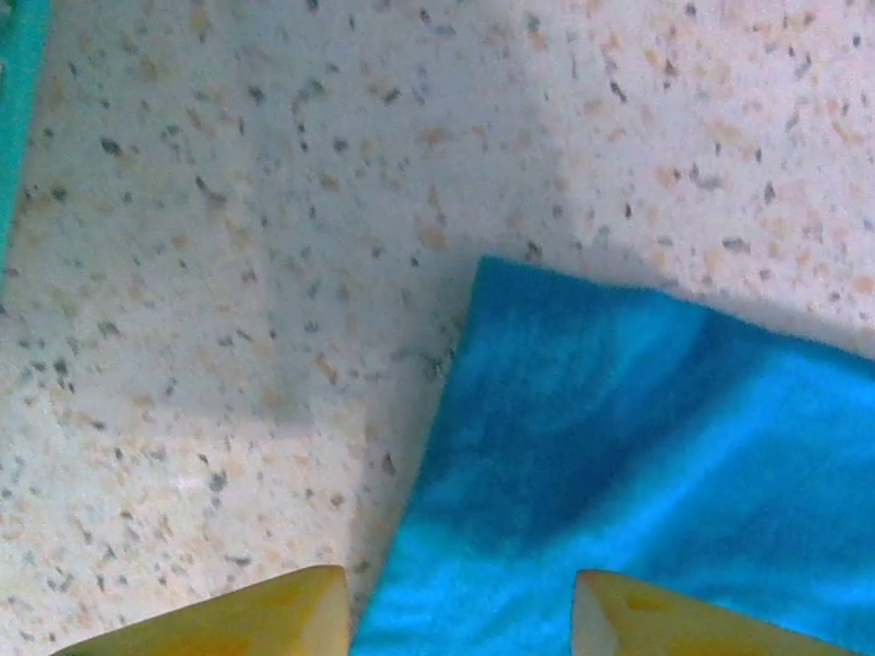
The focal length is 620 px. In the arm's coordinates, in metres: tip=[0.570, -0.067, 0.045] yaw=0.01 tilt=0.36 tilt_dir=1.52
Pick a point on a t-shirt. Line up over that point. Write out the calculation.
T-shirt: pixel (686, 474)
Where the gripper would land: (456, 536)
Gap right in the image ≈ 0.043 m
Gap up in the image ≈ 0.013 m
Image right, in the arm's axes = (cos(yaw), sin(yaw)) = (cos(0.01), sin(0.01)) = (1.000, 0.010)
Image up, in the arm's axes = (-sin(yaw), cos(yaw)) = (-0.010, 1.000)
Move = gap right × image right + gap up × image up = 0.043 × (1.000, 0.010) + 0.013 × (-0.010, 1.000) = (0.043, 0.013) m
New position = tip + move = (0.570, -0.067) + (0.043, 0.013) = (0.613, -0.054) m
Distance to move = √(0.043² + 0.013²) = 0.045 m
Lined up before moving (within 0.02 m)? 0.045 ≥ 0.02, so no
